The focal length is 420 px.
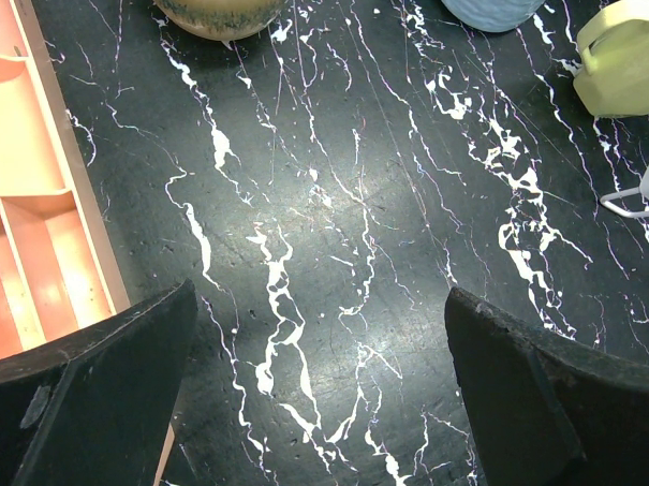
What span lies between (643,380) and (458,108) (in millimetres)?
308

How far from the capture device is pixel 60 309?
232 millimetres

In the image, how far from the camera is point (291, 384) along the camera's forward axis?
0.940ft

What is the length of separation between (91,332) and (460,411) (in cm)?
28.4

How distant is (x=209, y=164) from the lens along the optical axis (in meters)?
0.29

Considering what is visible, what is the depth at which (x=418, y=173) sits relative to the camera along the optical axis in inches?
12.81

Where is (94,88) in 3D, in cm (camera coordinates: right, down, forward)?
(-15.5, -10.4, 28.0)

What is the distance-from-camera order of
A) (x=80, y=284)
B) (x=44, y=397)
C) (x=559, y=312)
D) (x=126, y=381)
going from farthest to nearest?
(x=559, y=312) > (x=80, y=284) > (x=126, y=381) > (x=44, y=397)

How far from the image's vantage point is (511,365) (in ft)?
0.31

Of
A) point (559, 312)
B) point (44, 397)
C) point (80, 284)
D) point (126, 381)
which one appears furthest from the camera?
point (559, 312)

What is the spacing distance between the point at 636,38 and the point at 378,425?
1.060ft

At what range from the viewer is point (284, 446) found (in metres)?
0.28

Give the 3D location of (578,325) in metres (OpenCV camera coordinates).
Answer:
(0.208, 0.068, 0.342)

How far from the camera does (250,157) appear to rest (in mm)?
298

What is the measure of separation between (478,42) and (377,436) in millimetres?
324

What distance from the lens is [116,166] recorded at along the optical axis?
0.911ft

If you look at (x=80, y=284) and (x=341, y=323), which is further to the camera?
(x=341, y=323)

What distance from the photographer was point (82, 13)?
28.4 centimetres

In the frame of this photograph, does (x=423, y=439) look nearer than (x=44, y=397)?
No

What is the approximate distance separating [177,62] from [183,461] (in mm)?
269

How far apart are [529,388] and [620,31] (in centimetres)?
32.2

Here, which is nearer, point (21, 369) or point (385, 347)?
point (21, 369)

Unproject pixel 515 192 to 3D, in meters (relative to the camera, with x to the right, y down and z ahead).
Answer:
(0.156, -0.041, 0.343)
